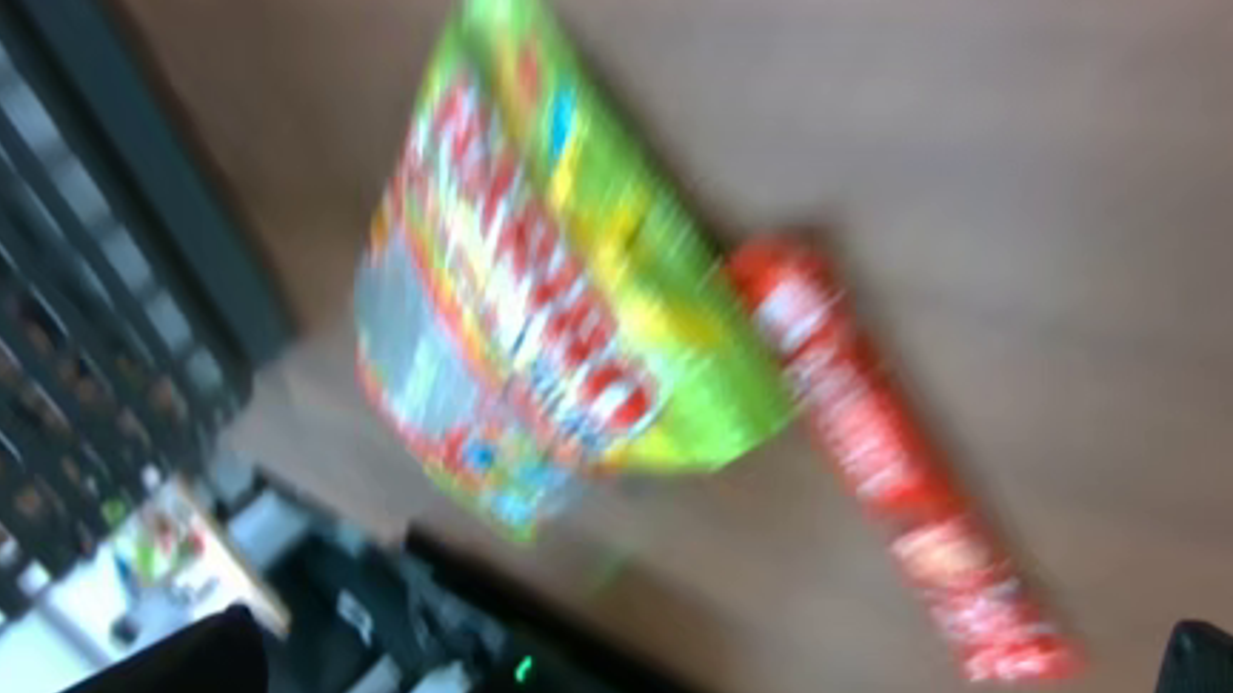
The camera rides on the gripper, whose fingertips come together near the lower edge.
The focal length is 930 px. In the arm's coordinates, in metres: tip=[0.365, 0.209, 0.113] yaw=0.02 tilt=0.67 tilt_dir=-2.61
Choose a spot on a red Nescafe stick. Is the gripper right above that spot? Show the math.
Red Nescafe stick: at (988, 611)
Where the gripper would land: (1104, 131)
Error right in the picture ≈ 0.011 m (measured parallel to the ground, though from here the point appears left of the landing spot)
Error up in the picture ≈ -0.150 m
Picture right, in the arm's axes = (cos(yaw), sin(yaw)) = (cos(0.02), sin(0.02)) = (1.000, 0.020)
Picture up, in the arm's axes = (-sin(yaw), cos(yaw)) = (-0.020, 1.000)
Move = error right * picture right + error up * picture up = 0.011 * (1.000, 0.020) + (-0.150) * (-0.020, 1.000) = (0.014, -0.150) m
Goal = tip + move = (0.365, 0.209) + (0.014, -0.150) = (0.379, 0.059) m
Length of the move = sqrt(0.014^2 + (-0.150)^2) = 0.151 m
Lined up (within 0.02 m)? 0.151 >= 0.02, so no
